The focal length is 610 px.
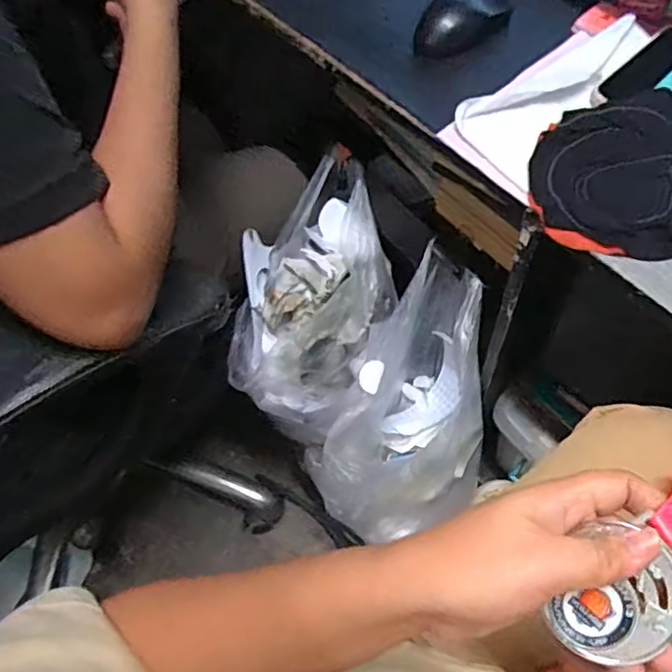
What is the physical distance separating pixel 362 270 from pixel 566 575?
1.732 feet

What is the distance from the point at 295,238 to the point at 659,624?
0.630 m

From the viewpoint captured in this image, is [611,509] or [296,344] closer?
[611,509]

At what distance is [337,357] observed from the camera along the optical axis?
2.324ft

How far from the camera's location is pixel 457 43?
2.027 ft

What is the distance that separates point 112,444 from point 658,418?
55.6cm

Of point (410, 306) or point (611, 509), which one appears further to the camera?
point (410, 306)

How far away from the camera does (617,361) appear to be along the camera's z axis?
727 millimetres

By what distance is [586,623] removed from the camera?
0.875ft

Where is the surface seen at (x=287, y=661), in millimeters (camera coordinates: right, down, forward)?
(-22, 158, 294)

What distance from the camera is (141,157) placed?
1.540ft

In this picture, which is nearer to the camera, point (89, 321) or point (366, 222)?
point (89, 321)

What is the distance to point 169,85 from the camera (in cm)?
50.6

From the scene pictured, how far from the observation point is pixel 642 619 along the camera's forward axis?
0.841 ft

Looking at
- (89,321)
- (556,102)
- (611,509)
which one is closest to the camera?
(611,509)

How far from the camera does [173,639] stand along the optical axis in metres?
0.322

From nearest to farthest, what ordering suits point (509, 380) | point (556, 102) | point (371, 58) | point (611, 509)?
point (611, 509) < point (556, 102) < point (371, 58) < point (509, 380)

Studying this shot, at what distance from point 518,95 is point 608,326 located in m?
0.321

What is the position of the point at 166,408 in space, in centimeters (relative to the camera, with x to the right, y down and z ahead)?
(-18.6, 8.3, 71.4)

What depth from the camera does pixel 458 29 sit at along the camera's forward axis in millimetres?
615

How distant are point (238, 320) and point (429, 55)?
0.364 m

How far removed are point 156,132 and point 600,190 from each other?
0.357 m

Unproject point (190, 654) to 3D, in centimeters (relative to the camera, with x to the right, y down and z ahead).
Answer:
(-7.2, 16.2, 31.3)
